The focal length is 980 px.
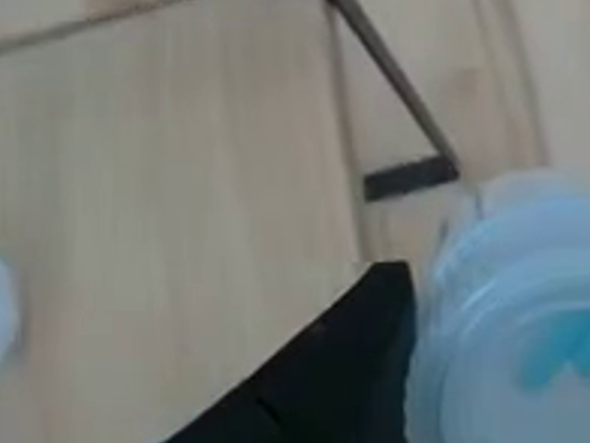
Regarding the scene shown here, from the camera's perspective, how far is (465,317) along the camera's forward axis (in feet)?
0.27

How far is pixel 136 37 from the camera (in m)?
0.22

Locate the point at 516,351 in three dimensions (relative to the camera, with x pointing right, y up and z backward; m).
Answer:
(0.019, -0.011, -0.083)

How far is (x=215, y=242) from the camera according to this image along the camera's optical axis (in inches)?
7.88

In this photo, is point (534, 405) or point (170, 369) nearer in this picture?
point (534, 405)

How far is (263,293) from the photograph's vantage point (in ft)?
0.64

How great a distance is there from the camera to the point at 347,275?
0.19m

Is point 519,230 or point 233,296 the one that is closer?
point 519,230

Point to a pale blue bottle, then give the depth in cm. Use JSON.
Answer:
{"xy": [579, 375], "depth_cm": 8.3}

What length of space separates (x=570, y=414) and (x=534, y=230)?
17 millimetres

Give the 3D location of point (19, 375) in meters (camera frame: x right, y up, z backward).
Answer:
(-0.053, -0.030, -0.207)

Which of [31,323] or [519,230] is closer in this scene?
[519,230]

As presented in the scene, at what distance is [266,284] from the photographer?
0.19 m

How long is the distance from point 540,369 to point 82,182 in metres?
0.15

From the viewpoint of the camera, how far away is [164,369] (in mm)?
196

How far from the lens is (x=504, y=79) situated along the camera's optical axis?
344mm

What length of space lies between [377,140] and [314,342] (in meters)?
0.27
